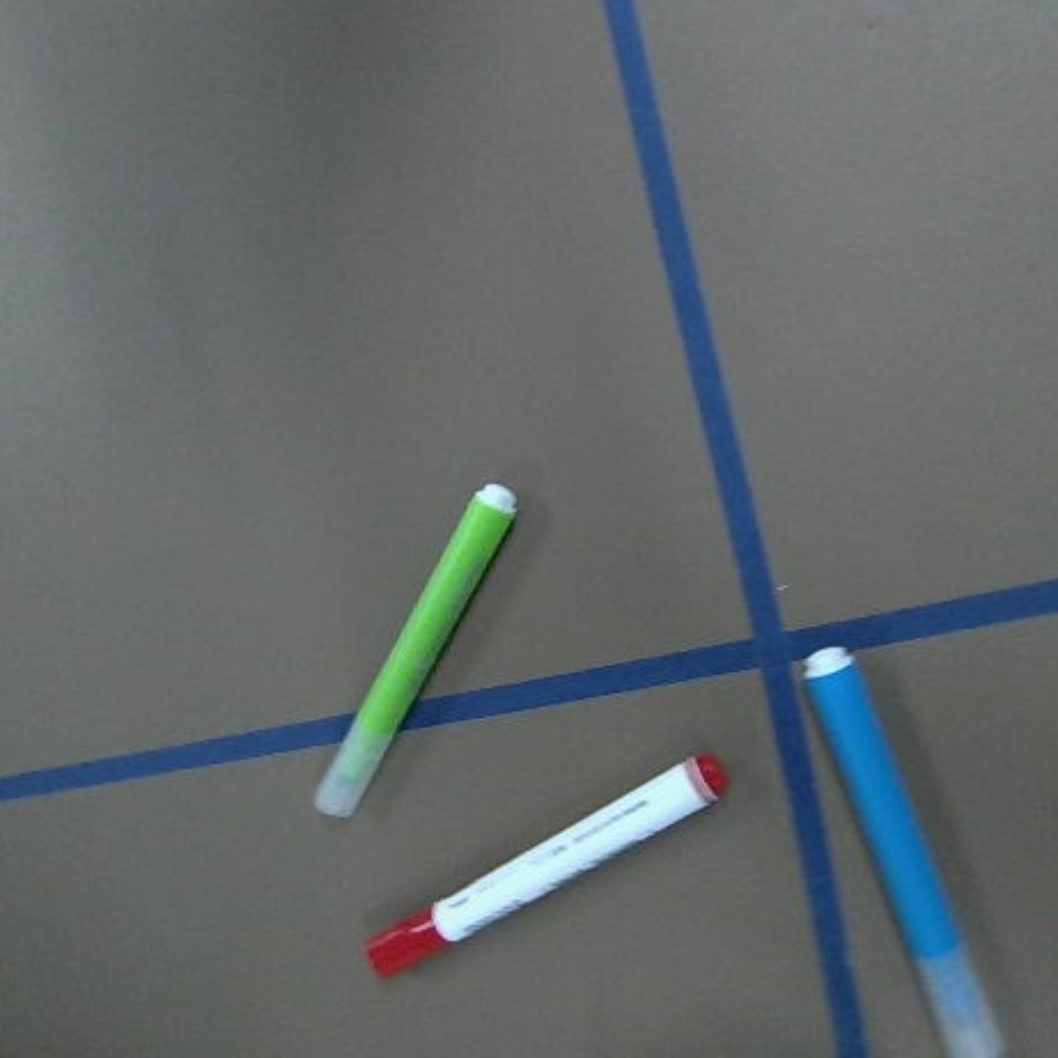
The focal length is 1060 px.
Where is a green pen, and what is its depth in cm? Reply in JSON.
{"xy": [483, 529], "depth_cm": 37.1}
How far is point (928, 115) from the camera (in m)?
0.333
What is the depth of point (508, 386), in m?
0.377
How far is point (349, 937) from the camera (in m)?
0.399
